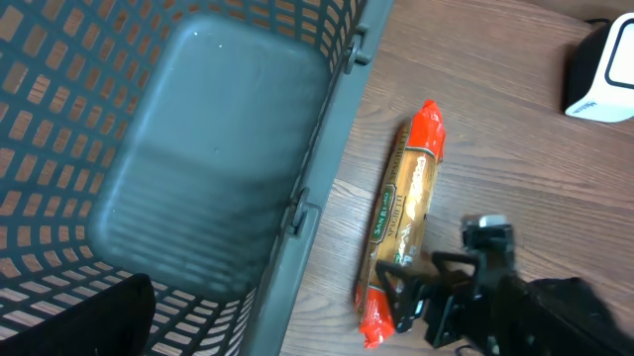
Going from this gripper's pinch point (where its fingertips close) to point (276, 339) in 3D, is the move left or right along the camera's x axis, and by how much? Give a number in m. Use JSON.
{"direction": "left", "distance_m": 0.020}

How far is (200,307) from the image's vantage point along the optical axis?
14.48 inches

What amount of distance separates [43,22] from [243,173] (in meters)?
0.241

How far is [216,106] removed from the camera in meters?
0.435

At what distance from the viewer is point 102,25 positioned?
33.2 cm

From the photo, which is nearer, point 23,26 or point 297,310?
point 23,26

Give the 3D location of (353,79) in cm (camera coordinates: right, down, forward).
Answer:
(2.0, -5.7, 18.4)

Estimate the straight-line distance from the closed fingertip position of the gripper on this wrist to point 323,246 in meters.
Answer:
0.349

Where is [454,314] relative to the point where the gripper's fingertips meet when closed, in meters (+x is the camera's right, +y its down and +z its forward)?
(0.129, 0.095, 0.208)

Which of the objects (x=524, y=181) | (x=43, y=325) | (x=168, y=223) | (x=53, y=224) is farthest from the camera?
(x=524, y=181)

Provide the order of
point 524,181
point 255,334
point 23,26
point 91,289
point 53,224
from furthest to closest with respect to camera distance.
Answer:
1. point 524,181
2. point 53,224
3. point 91,289
4. point 23,26
5. point 255,334

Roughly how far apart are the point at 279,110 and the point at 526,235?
1.277 feet

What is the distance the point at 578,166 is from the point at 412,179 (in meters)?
0.274

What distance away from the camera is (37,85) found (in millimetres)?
288

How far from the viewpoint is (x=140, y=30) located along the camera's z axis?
380 mm

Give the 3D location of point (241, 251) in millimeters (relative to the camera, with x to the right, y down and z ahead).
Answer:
(-100, 93, 413)

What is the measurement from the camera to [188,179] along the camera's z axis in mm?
422

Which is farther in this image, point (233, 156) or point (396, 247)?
point (233, 156)

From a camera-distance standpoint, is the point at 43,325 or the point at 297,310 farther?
the point at 297,310

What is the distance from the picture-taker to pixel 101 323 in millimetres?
70

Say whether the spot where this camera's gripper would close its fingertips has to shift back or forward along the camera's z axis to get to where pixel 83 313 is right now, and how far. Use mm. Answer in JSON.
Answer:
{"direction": "back", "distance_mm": 28}

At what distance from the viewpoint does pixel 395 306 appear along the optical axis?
0.334m

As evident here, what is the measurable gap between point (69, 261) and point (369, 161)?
37.8 cm

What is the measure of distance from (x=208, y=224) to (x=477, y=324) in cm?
32.2

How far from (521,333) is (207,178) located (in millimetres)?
397

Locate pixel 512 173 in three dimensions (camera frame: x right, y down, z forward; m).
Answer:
(0.282, -0.009, 0.465)

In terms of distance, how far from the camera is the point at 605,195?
1.531 ft
